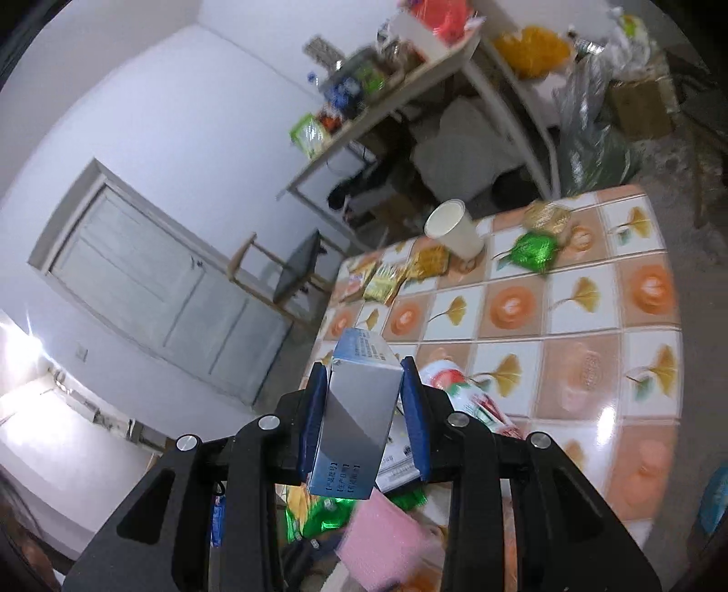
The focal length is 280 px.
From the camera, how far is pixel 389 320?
524mm

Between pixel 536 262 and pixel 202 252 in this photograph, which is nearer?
pixel 536 262

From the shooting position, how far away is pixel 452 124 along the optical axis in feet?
3.804

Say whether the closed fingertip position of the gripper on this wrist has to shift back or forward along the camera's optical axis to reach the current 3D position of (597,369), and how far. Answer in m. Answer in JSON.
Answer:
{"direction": "forward", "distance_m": 0.076}

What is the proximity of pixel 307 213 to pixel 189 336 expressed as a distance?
1.271 m

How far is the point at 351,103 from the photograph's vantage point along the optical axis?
821 mm

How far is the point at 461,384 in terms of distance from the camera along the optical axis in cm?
26.7

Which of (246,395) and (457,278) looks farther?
(246,395)

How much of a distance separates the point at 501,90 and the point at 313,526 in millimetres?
1763

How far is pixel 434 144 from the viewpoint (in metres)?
1.219

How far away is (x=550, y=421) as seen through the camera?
0.218m

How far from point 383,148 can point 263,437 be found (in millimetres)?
2038

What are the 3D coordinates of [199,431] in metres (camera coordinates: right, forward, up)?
(-1.160, 1.601, -0.928)

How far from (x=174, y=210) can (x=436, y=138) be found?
1.657 m

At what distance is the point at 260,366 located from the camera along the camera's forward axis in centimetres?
207.5

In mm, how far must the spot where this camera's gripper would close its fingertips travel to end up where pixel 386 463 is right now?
215

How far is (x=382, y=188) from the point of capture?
1310 mm

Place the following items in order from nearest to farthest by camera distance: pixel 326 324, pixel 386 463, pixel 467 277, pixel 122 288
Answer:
pixel 386 463, pixel 467 277, pixel 326 324, pixel 122 288

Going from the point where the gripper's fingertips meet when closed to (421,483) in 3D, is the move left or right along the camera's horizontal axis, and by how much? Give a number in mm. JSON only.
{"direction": "right", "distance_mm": 65}

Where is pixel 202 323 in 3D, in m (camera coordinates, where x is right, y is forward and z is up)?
(-1.170, 1.821, -0.155)

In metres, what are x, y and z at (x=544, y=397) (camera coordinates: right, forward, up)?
(0.194, 0.238, -0.101)

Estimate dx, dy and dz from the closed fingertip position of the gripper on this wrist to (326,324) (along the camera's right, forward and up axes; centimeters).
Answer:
(-8.9, 57.2, -2.1)

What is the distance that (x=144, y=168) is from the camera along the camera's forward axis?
1.324 meters

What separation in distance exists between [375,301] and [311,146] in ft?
3.309

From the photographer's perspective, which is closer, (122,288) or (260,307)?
(122,288)

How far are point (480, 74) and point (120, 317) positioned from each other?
2324 mm

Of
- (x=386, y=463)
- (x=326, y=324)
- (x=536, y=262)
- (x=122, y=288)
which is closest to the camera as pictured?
(x=386, y=463)
